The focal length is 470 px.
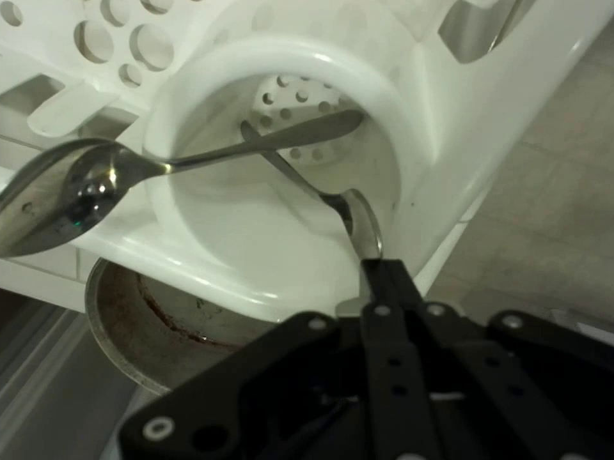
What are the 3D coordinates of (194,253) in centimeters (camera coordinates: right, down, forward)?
(-5.0, 1.0, 20.8)

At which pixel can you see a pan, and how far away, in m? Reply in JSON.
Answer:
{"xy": [164, 326], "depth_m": 0.372}

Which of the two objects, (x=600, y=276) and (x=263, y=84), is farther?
(x=600, y=276)

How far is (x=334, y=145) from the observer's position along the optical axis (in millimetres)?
275

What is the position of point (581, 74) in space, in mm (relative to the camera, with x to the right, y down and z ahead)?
(652, -371, 1128)

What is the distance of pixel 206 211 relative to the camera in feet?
0.707

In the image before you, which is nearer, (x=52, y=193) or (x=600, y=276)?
(x=52, y=193)

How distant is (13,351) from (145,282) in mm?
1249

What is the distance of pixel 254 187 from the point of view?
0.829 ft

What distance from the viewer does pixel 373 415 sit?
80 millimetres

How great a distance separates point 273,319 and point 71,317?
57.41 inches

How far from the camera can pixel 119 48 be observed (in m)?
0.262

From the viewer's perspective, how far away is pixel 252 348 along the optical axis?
110mm

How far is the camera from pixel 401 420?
0.079m

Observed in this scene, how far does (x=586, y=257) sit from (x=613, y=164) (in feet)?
0.984

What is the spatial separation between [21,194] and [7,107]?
18.7 centimetres

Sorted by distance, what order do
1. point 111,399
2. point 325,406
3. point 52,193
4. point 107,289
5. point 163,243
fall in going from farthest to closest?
point 111,399, point 107,289, point 163,243, point 52,193, point 325,406

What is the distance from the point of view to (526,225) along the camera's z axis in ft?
4.470

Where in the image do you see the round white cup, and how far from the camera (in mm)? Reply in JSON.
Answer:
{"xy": [279, 255], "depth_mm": 226}
